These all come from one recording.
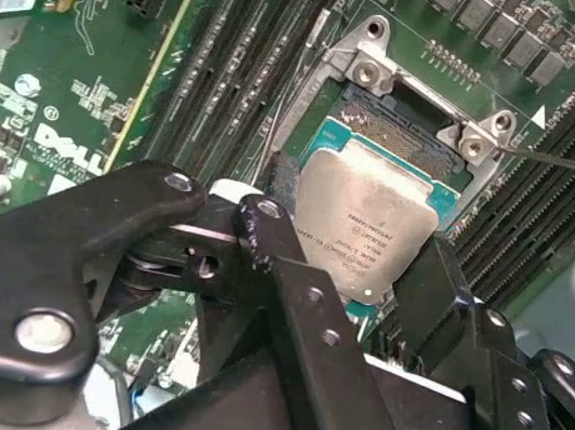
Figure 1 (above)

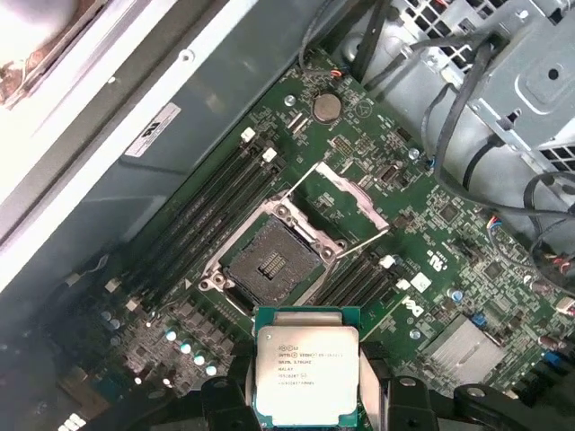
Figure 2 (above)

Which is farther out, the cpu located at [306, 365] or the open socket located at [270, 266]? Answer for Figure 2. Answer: The open socket
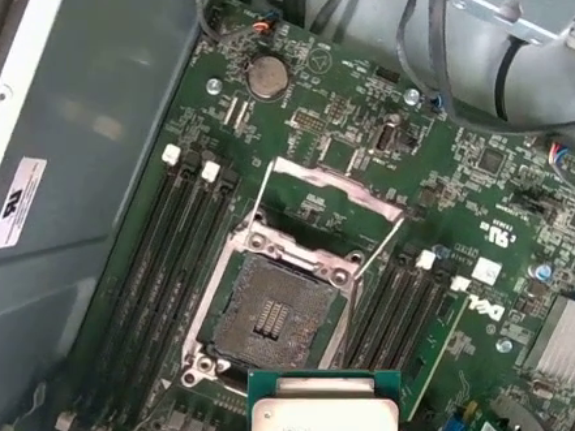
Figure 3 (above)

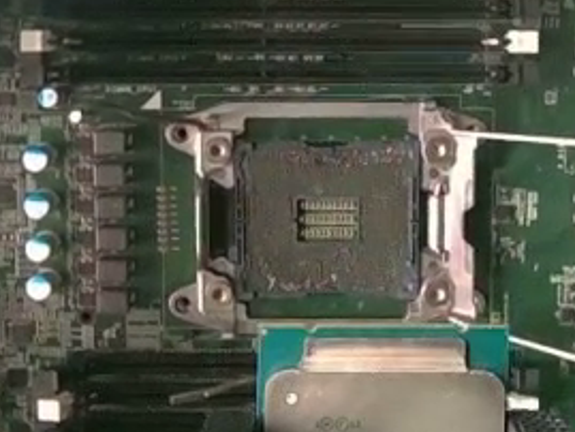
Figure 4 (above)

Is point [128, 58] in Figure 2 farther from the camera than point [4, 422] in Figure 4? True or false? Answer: False
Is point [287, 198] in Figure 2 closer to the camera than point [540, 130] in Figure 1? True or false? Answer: False
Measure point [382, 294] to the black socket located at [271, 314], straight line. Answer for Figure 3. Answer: 2.3 inches
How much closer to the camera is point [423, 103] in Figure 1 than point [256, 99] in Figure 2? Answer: 3.3 inches
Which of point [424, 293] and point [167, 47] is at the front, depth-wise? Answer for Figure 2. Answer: Point [167, 47]
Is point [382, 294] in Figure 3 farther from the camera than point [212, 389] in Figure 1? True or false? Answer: True
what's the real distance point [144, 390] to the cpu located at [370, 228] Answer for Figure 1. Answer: 6.1 inches
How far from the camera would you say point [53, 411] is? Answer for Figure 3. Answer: 10.9 inches
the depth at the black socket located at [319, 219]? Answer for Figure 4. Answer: 10.9 inches
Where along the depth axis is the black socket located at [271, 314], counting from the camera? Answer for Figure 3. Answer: 10.7 inches
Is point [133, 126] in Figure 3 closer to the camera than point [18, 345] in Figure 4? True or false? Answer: True
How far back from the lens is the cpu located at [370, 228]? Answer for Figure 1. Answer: 5.6 inches
